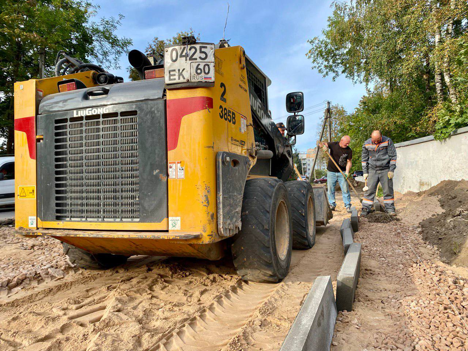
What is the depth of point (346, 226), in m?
5.438
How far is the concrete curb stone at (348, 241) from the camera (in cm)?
435.5
